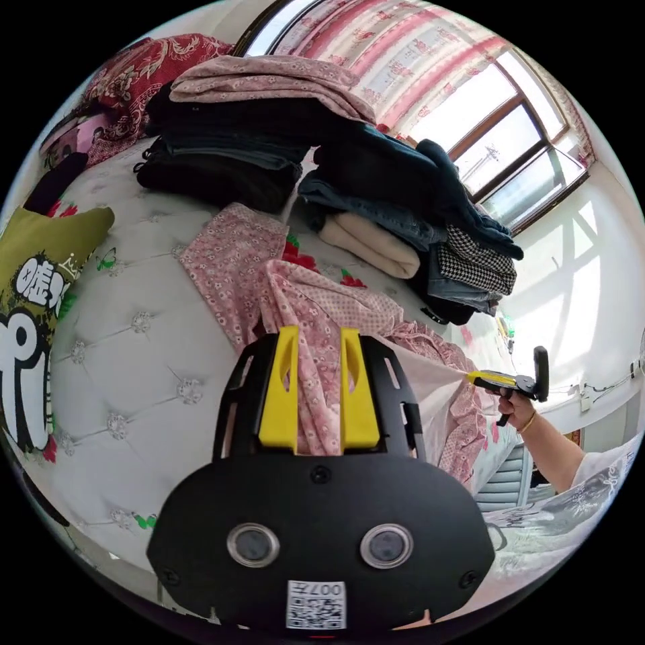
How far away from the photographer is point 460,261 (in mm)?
458

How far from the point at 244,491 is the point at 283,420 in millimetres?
31

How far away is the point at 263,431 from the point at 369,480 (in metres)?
0.041

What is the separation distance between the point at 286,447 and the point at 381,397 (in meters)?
0.044

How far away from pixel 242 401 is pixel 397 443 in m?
0.064

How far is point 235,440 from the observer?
0.191 feet

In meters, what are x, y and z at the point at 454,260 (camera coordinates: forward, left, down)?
(0.460, -0.382, -0.200)

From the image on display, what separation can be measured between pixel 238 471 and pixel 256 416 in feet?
0.080

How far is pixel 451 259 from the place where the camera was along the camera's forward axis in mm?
461

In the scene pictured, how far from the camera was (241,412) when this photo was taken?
0.223 feet

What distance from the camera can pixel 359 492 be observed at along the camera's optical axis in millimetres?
41

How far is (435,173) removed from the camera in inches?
10.75

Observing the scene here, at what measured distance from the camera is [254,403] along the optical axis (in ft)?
0.234

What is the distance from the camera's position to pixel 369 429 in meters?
0.065

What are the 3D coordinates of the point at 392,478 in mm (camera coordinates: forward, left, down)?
(44, -20, 45)

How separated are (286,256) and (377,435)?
0.399 metres

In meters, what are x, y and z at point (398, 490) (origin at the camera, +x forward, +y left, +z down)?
(0.041, -0.021, 0.047)

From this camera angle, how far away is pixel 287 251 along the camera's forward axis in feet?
1.322
